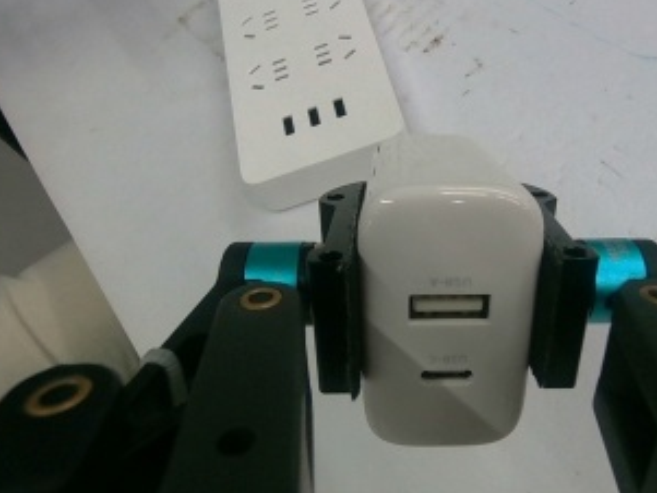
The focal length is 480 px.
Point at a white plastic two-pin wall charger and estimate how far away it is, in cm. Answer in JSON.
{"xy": [450, 219], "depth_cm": 8.2}
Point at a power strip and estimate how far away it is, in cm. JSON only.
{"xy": [313, 94], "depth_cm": 25.0}
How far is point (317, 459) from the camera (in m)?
0.207
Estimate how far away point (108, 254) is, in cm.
27.2
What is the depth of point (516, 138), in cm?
25.2
